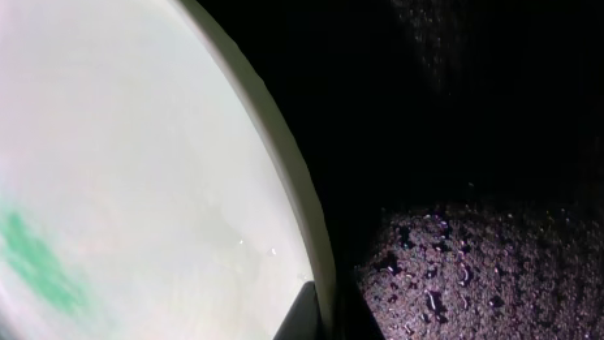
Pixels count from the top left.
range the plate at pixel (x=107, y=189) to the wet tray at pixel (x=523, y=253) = 12.0cm
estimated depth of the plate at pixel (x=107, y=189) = 13.4cm
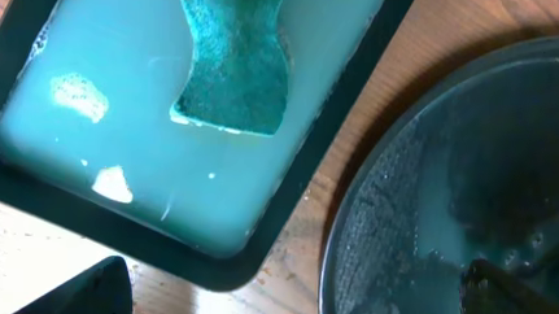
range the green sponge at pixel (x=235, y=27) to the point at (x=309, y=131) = 8.5cm
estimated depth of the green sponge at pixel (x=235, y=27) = 24.4cm
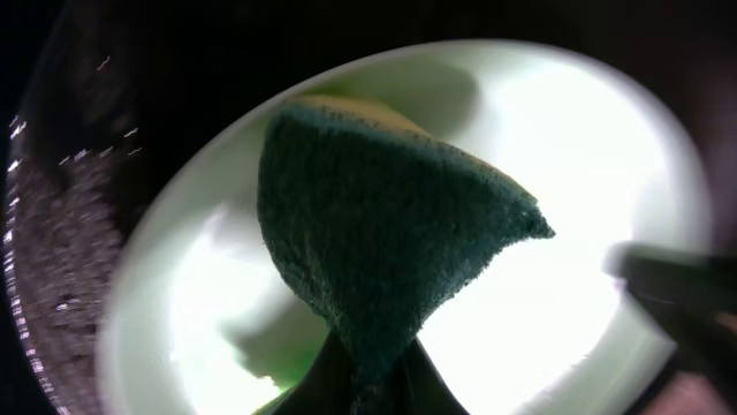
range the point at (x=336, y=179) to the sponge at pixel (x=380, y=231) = 1.5cm
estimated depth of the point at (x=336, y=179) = 8.4cm
